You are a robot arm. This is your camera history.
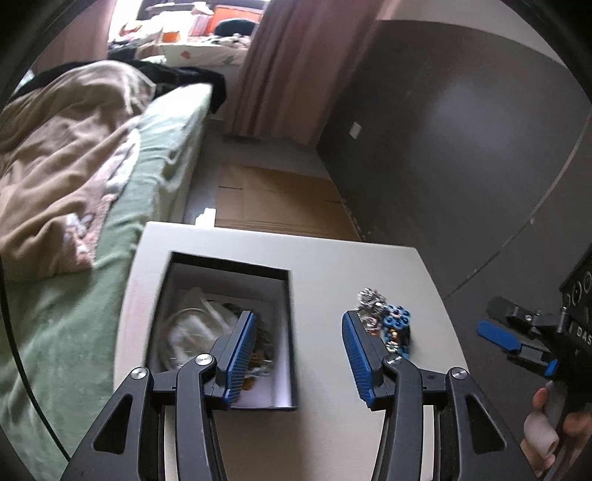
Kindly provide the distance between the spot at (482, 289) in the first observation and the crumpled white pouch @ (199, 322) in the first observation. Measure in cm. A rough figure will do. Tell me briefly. Somewhere around 71 cm.
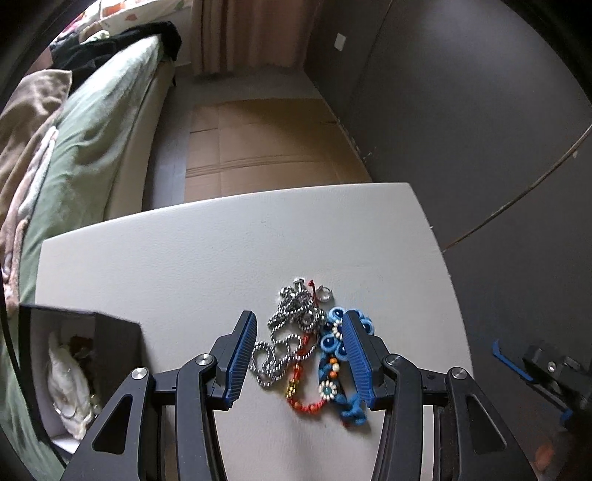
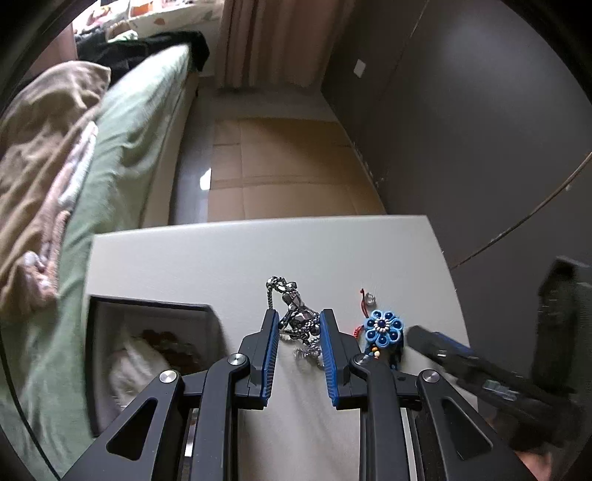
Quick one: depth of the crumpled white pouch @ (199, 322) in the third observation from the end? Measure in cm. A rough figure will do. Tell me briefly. 16 cm or so.
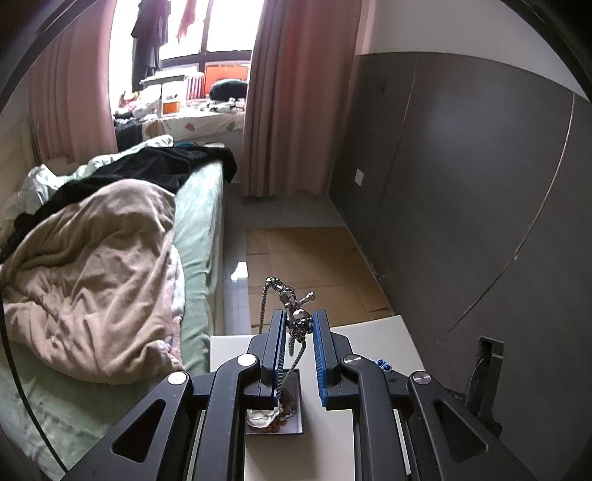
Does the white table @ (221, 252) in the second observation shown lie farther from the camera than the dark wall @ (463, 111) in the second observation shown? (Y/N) N.
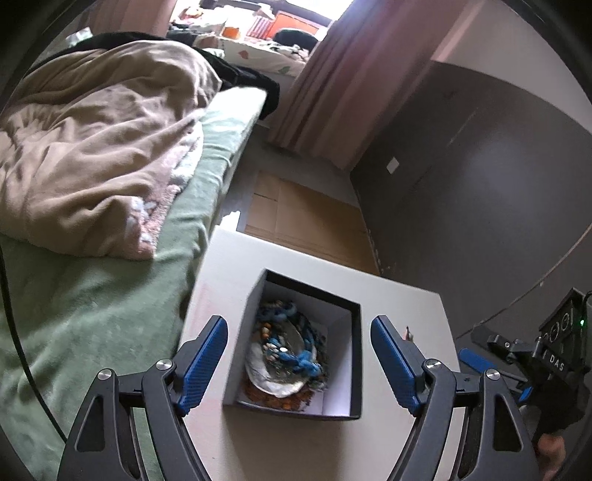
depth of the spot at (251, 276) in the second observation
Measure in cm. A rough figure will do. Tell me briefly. Somewhere near 17 cm.
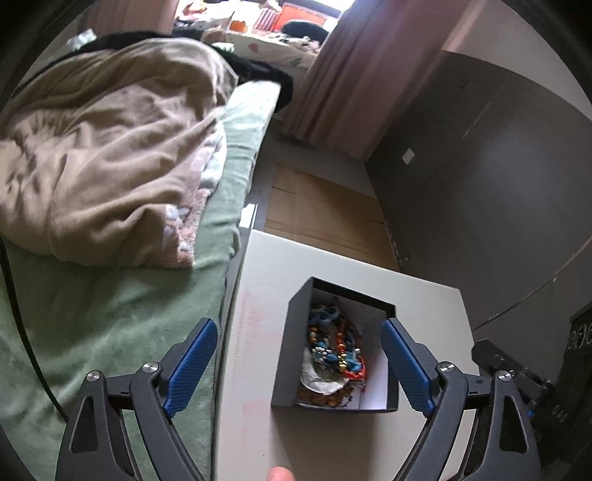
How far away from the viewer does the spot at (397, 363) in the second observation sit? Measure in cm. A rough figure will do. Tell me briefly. Looks like 7 cm.
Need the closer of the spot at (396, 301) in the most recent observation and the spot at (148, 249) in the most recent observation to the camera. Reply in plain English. The spot at (148, 249) in the most recent observation, it seems.
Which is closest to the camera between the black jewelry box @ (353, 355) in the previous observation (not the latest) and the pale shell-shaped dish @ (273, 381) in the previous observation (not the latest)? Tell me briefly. Looks like the pale shell-shaped dish.
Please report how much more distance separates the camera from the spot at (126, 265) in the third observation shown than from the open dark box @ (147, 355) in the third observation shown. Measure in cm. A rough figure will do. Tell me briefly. Close to 6 cm.
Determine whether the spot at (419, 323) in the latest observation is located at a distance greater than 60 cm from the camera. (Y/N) N.
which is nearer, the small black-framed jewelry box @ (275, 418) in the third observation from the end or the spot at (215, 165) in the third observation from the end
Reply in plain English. The small black-framed jewelry box @ (275, 418) in the third observation from the end, I think.
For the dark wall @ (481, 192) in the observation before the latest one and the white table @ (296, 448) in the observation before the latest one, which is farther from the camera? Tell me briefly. the dark wall
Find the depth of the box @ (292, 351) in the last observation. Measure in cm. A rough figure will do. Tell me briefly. Approximately 18 cm.
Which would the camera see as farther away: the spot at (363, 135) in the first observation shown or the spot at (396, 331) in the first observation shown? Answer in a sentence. The spot at (363, 135) in the first observation shown is further away.
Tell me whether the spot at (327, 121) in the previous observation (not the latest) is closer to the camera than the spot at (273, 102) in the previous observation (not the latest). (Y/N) N.
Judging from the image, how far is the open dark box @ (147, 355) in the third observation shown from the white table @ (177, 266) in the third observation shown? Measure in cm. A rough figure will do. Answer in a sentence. That's roughly 9 cm.
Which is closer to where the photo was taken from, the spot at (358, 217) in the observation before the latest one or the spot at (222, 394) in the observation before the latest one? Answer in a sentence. The spot at (222, 394) in the observation before the latest one is closest.
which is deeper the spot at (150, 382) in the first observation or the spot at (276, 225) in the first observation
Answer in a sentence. The spot at (276, 225) in the first observation is further away.
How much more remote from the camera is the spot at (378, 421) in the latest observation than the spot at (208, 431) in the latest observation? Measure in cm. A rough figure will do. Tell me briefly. 5 cm behind.
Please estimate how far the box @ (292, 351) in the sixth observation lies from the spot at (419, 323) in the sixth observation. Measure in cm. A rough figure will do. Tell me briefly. Best guess: 23 cm.
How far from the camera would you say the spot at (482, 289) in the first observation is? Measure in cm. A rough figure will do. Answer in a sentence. It's 50 cm away.
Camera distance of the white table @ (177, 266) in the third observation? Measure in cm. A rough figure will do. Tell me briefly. 20 cm from the camera.
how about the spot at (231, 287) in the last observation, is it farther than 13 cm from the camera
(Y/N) Y.
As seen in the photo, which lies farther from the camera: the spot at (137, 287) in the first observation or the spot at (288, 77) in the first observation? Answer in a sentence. That's the spot at (288, 77) in the first observation.
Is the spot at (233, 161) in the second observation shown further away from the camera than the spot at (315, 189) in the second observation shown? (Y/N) Y.
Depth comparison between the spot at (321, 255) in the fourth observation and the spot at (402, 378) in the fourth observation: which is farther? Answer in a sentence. The spot at (321, 255) in the fourth observation is the more distant one.
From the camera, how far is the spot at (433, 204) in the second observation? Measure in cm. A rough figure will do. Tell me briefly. Close to 56 cm.
